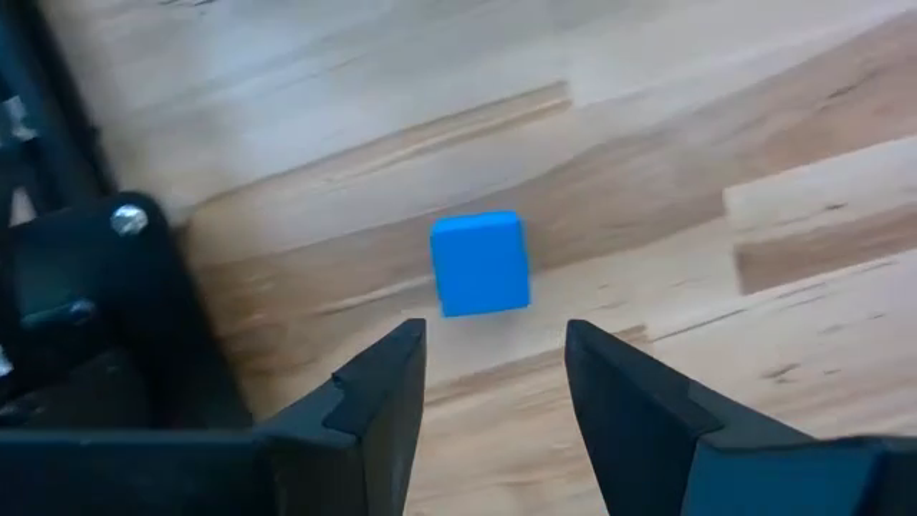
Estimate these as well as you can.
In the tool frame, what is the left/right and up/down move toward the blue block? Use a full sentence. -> Move the gripper 5 millimetres to the left and 10 millimetres up.
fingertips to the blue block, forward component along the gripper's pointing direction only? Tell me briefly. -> Looks like 48 millimetres.
